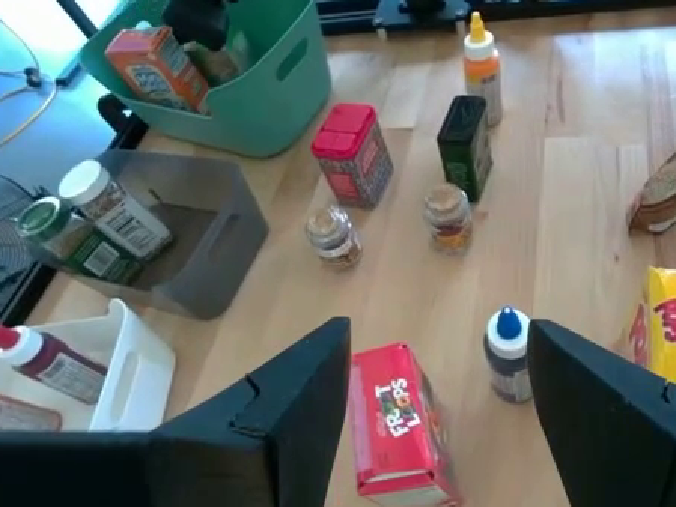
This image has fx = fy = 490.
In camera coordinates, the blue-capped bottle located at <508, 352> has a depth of 11.0 inches.
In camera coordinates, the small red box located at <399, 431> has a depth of 9.5 inches.
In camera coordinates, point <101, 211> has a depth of 19.3 inches.
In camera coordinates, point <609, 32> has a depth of 20.9 inches.
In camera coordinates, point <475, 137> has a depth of 15.8 inches.
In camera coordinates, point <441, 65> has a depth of 23.1 inches.
